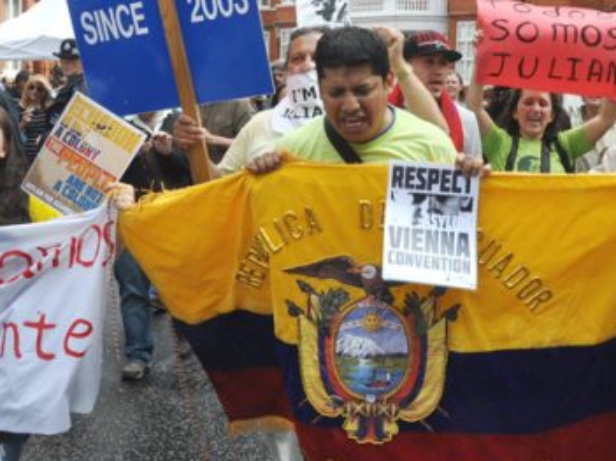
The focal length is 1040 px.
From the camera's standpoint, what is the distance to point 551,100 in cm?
597

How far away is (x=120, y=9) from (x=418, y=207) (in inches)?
68.3

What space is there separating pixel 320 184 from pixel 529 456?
111 centimetres

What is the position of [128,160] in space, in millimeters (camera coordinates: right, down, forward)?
(-679, -267, 3932)

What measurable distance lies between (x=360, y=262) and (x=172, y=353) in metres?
4.87

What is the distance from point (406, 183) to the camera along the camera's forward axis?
10.9 feet

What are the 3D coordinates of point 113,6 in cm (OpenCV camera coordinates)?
(-81, -94, 429)

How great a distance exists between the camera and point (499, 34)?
17.4 feet

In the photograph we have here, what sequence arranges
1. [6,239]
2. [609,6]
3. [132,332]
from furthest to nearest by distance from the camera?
1. [609,6]
2. [132,332]
3. [6,239]

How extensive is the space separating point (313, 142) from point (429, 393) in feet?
3.19

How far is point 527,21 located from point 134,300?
3.39 meters

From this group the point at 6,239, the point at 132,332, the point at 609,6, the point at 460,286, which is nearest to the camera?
the point at 460,286

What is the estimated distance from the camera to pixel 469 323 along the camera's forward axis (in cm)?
335

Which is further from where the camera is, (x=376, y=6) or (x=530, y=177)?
(x=376, y=6)

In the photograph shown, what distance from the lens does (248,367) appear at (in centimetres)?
392

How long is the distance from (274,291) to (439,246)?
0.61m

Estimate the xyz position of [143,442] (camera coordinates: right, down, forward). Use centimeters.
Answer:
(-93, 119, 590)

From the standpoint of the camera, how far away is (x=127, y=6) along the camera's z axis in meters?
4.28

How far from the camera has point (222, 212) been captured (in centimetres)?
371

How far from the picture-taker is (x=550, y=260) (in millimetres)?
3356

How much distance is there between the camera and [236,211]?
3683 millimetres

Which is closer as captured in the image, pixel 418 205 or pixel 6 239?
pixel 418 205

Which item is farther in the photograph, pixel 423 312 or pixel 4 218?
pixel 4 218
